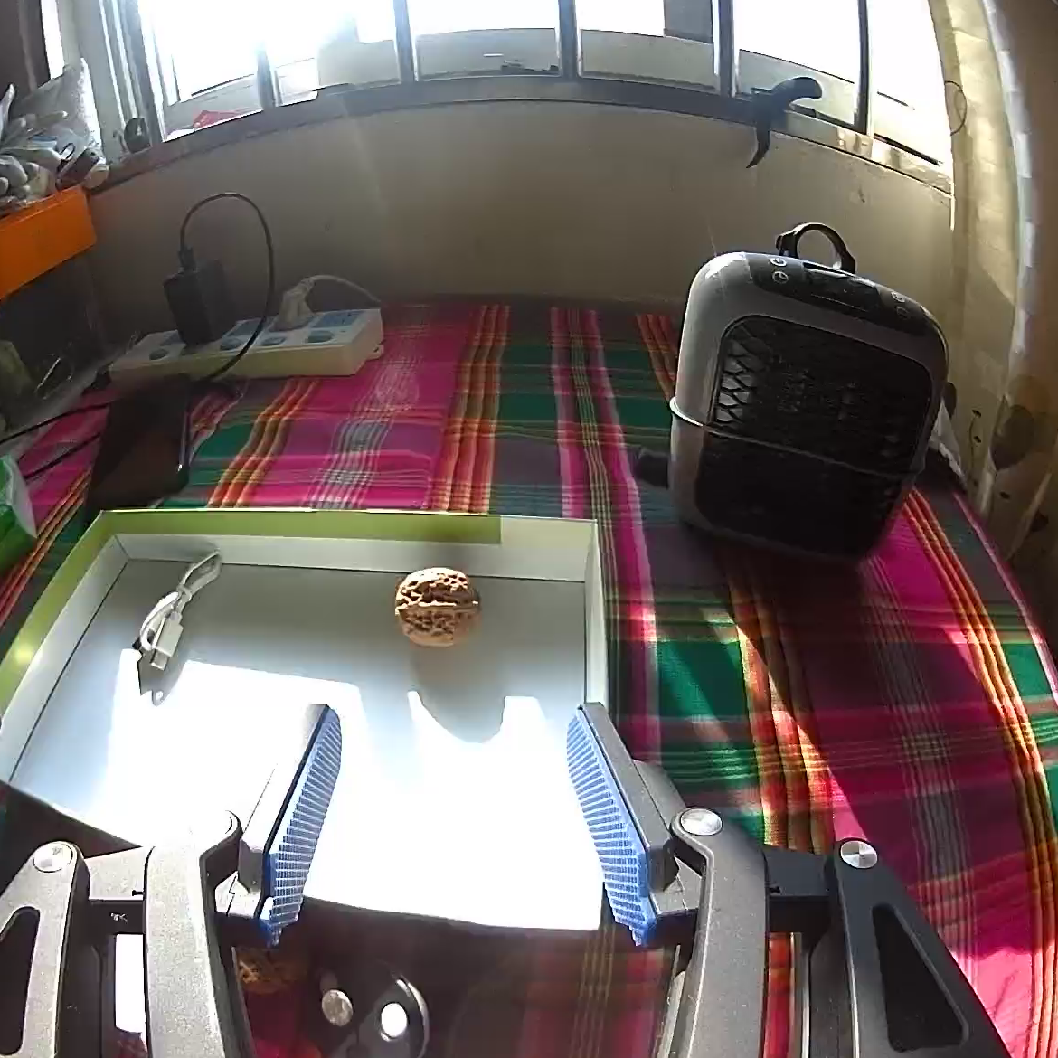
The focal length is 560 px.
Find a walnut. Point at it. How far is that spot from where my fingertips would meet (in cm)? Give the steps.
Where the fingertips would meet: at (454, 728), depth ≈ 12.9 cm
Walnut: at (435, 603), depth ≈ 20.1 cm
Forward = object depth - fingertip depth = 20.1 - 12.9 = 7.2 cm
Right of the fingertips ≈ -0.6 cm
Down from the fingertips ≈ -2.6 cm
Total distance = sqrt(forward^2 + right^2 + down^2) = sqrt(7.2^2 + (-0.6)^2 + (-2.6)^2) = 7.7 cm
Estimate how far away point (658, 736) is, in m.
0.184
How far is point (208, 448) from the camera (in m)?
0.337
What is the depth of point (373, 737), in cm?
19.3
